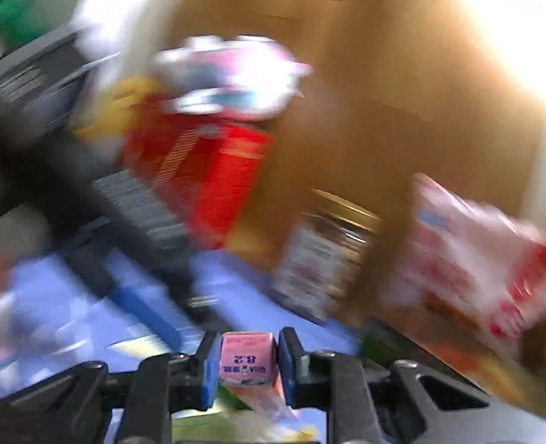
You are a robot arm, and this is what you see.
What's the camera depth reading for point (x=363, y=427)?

60 mm

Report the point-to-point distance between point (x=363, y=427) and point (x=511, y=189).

480 mm

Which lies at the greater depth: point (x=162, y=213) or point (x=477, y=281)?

point (x=477, y=281)

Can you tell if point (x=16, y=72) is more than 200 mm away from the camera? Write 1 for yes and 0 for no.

0

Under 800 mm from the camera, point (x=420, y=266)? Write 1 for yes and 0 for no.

1

